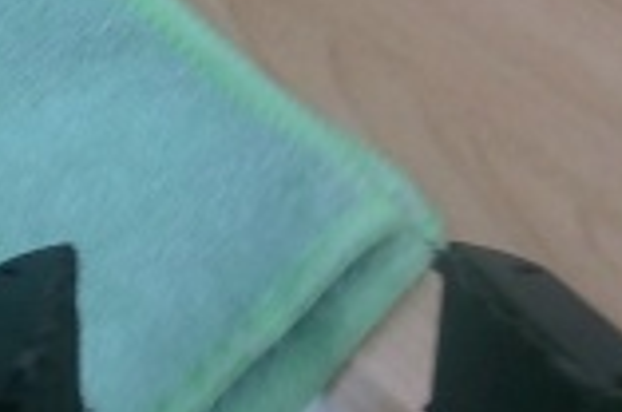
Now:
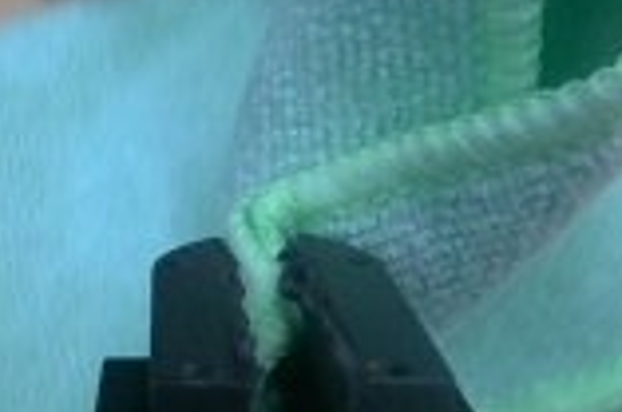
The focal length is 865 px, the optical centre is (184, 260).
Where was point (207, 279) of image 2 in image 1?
on the gripper
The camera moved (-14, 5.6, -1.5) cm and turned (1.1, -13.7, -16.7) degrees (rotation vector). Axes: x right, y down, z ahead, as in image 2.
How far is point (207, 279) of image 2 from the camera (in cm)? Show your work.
In image 1: it moves with the camera, so can't triangulate
Estimated depth ≈ 9.2 cm
